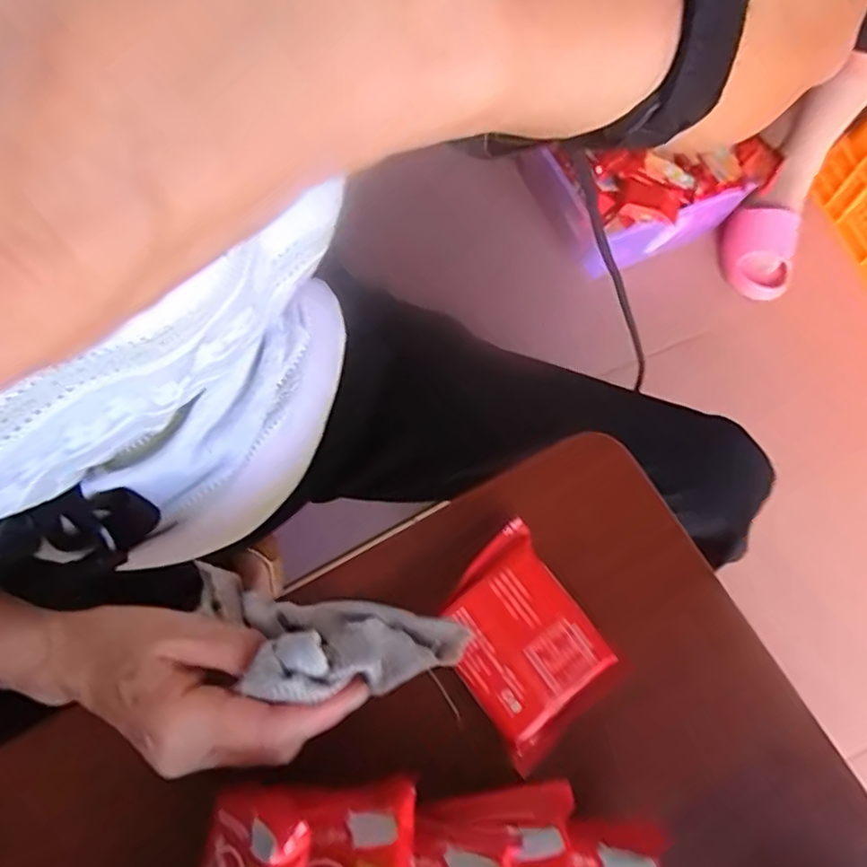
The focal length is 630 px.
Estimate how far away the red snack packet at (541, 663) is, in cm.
32.9
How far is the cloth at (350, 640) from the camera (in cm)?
30.6
